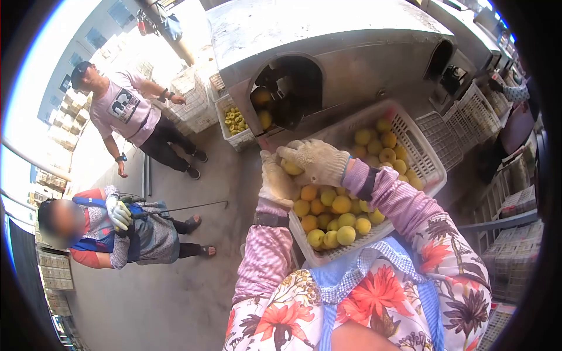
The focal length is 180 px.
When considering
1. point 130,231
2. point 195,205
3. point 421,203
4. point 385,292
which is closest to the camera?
point 385,292

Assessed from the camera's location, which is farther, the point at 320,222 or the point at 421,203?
the point at 320,222

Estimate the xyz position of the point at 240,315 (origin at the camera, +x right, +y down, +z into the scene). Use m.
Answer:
(-0.054, 0.219, 0.218)

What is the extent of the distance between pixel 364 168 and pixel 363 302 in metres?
0.234

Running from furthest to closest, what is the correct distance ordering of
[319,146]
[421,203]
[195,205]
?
1. [195,205]
2. [319,146]
3. [421,203]

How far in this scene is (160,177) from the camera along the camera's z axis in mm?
1862

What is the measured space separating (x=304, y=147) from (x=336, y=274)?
0.242 metres

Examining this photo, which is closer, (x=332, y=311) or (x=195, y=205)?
(x=332, y=311)

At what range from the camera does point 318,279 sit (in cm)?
24.7

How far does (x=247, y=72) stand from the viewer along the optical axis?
0.291 m

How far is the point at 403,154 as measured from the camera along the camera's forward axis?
0.526m

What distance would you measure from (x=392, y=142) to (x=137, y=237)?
4.057ft

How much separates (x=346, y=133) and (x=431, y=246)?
1.496 feet

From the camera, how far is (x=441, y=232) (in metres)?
0.174

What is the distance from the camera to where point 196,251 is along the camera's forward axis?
4.795 feet

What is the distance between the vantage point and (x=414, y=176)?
513 millimetres

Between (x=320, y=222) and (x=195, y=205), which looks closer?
(x=320, y=222)

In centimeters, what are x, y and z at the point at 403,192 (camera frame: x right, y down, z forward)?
(23.4, 2.7, 26.5)

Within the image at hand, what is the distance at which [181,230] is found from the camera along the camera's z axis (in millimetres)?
1507

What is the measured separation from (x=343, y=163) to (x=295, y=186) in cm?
11.7

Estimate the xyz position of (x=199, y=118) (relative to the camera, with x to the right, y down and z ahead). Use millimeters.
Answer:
(-825, -641, 1788)

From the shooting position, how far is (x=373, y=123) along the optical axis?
56.7cm

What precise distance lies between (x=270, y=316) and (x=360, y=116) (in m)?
0.586
